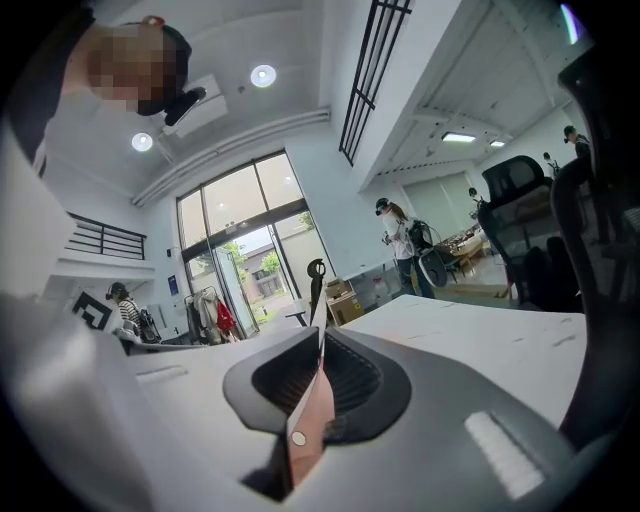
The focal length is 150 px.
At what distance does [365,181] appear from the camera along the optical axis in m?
2.736

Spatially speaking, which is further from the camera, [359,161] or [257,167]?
[257,167]

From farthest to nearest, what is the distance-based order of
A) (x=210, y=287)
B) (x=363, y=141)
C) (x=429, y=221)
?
(x=429, y=221), (x=210, y=287), (x=363, y=141)

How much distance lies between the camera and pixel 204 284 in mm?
2926

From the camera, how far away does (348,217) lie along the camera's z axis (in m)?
3.065

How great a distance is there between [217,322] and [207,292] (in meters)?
0.637

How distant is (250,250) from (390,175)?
149.60 inches

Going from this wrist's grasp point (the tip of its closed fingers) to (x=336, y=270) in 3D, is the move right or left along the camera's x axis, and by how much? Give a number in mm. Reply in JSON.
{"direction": "right", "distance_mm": 286}

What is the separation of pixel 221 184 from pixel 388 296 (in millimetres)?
4621

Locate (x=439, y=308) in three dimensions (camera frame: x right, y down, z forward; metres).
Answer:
(0.369, 0.174, 0.390)

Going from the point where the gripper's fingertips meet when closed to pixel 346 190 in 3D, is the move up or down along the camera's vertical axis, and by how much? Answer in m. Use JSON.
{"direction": "up", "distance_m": 1.427}

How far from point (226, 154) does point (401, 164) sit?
13.737 feet

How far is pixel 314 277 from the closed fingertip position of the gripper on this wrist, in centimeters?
111.4

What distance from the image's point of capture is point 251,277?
11.164ft

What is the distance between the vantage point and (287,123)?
2915mm

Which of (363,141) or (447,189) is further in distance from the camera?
(447,189)

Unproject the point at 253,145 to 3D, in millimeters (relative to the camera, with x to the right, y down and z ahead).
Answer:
(-1728, -2712, 3114)

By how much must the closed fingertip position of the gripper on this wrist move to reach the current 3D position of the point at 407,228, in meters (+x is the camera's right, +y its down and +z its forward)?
(0.957, -0.333, 1.439)

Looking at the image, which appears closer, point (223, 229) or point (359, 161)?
point (359, 161)

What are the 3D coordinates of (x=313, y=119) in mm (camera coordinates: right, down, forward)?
(-222, -3329, 3010)

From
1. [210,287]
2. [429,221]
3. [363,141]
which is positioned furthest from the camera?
[429,221]

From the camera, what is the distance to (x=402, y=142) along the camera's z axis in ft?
6.848

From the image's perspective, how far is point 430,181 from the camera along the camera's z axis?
10.880 ft

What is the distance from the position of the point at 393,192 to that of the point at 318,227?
1.922 metres

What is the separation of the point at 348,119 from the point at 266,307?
442.5cm

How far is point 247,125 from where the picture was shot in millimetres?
2778

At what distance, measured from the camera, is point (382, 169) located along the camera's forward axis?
2927mm
